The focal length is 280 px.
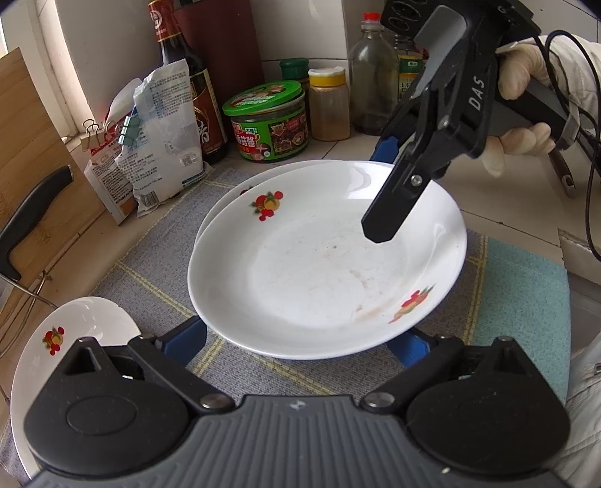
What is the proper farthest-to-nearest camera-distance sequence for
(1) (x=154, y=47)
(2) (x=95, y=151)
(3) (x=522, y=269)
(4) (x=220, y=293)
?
(1) (x=154, y=47), (2) (x=95, y=151), (3) (x=522, y=269), (4) (x=220, y=293)

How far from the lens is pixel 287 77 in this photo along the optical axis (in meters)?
0.327

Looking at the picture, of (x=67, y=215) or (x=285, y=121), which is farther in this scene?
(x=285, y=121)

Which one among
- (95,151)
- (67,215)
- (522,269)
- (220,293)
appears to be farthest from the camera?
(95,151)

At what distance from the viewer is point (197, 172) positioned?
0.307 metres

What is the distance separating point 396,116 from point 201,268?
0.177m

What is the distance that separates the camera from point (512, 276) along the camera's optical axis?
180 mm

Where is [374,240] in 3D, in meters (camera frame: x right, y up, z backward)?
(0.038, 0.006, -0.135)

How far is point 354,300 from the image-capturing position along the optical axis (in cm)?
15.6

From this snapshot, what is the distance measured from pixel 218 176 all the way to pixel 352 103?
202 mm

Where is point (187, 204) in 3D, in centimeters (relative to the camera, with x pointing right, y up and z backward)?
(-12.4, 5.4, -29.7)

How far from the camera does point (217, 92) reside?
31.7 cm

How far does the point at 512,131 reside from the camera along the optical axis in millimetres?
128

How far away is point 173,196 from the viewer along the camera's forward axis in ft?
1.044

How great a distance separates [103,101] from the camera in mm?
268

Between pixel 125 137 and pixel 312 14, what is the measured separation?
28.7cm

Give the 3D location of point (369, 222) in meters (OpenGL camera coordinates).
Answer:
(0.034, 0.014, -0.130)

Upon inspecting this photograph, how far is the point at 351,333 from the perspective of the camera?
5.33 inches

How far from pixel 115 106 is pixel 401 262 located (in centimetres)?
36.2

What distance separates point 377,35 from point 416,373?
35.7cm

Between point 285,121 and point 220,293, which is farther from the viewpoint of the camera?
point 285,121

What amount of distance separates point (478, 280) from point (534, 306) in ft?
0.188
